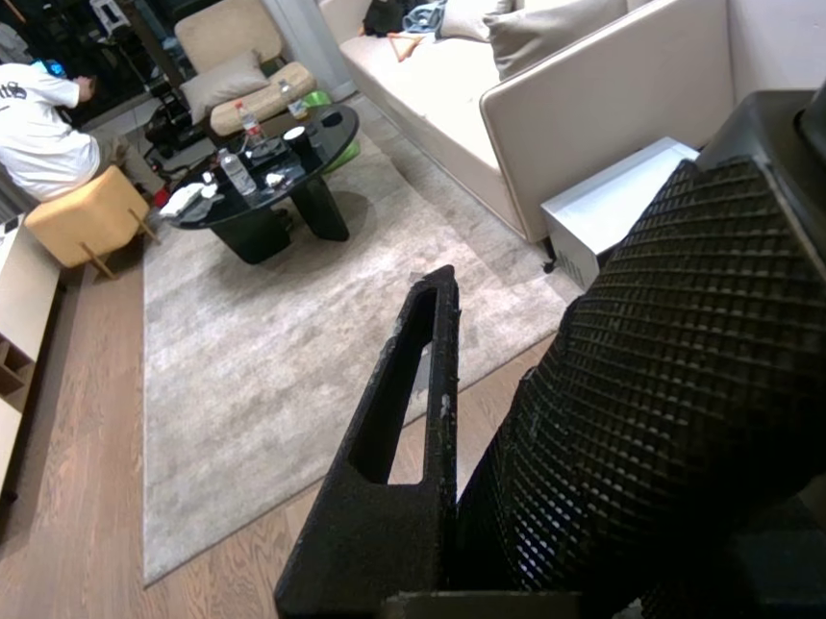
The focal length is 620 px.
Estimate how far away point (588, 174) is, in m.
1.997
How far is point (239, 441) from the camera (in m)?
2.177
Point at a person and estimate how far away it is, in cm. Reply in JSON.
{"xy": [21, 120], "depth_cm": 294.3}
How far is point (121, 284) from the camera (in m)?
3.511
